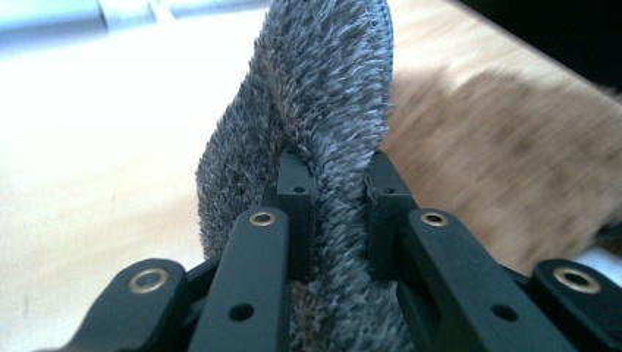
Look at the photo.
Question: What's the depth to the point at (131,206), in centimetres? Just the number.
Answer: 24.4

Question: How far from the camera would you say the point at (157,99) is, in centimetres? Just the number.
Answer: 32.0

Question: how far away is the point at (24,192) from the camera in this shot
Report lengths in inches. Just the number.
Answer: 9.6

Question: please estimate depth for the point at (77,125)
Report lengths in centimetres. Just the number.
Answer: 28.9

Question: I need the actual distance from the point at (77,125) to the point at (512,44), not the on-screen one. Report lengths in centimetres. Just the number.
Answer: 56.1

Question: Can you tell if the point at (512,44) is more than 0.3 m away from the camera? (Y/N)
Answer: Y.

